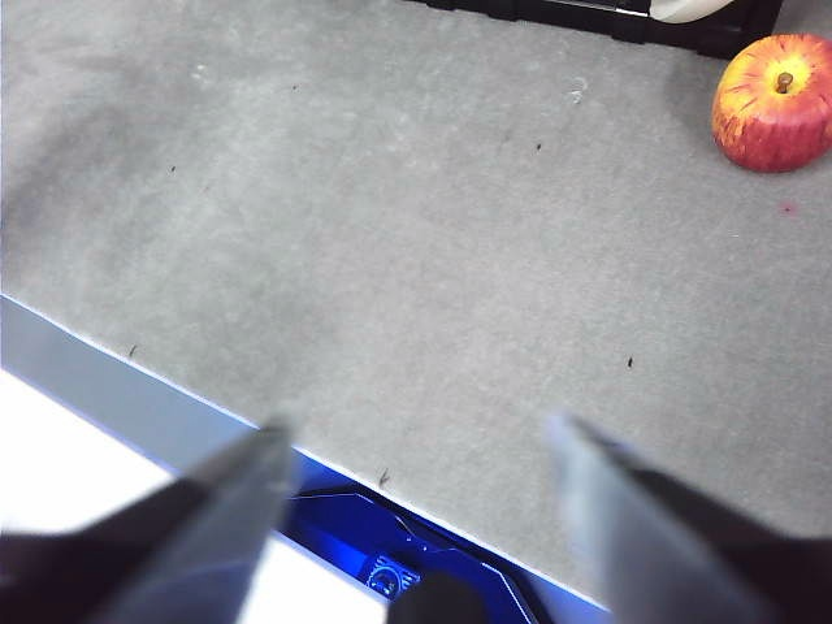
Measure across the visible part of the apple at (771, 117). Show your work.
Physical size ≈ 7.9 cm
Edges: (771, 35), (771, 172)
Size in the image = 172 − 35 = 137 px
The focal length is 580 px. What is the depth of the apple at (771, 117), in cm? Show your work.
Depth = focal length × physical size / size in the image = 580 × 7.9 / 137 = 33.4 cm
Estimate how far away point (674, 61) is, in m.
0.428
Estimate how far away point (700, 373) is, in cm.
33.8
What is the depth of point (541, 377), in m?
0.361
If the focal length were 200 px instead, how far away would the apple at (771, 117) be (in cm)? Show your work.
Depth = focal length × physical size / size in the image = 200 × 7.9 / 137 = 11.5 cm
